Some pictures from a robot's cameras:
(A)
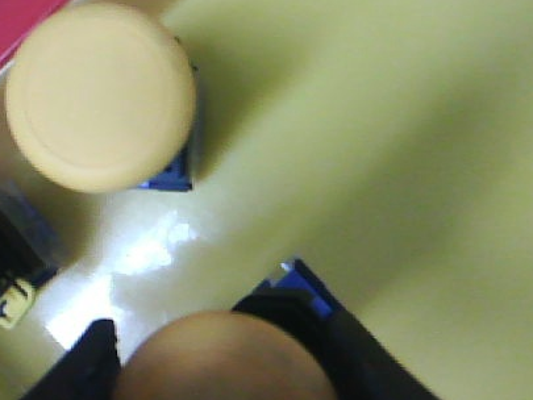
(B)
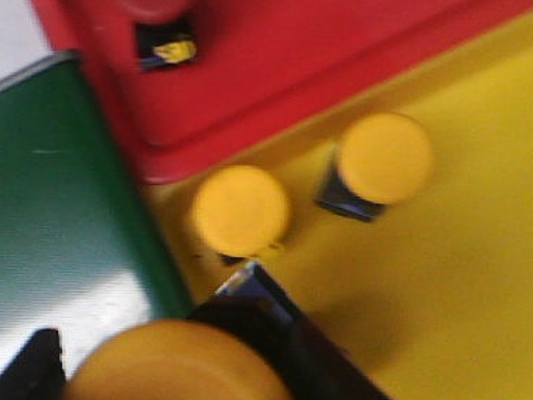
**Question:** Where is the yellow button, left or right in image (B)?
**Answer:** right

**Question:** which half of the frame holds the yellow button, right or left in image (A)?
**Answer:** left

